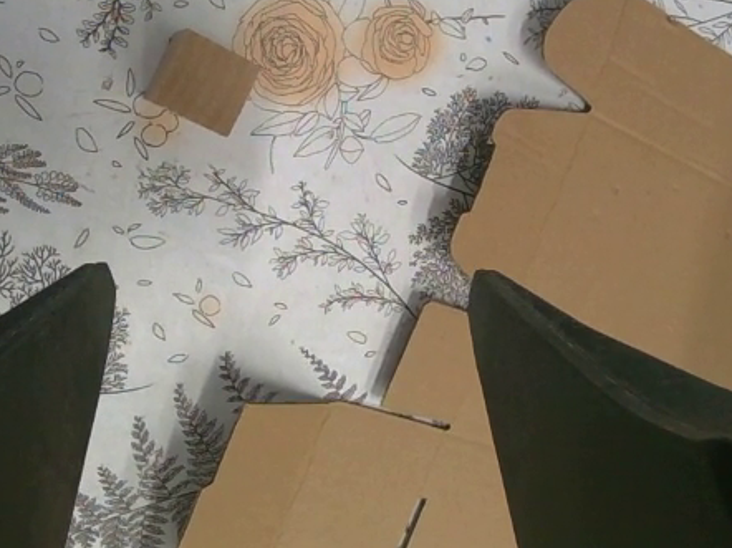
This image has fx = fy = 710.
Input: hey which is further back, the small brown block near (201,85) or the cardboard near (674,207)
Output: cardboard
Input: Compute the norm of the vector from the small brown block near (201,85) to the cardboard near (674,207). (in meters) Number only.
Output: 0.218
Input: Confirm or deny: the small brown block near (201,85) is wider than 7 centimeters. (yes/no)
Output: No
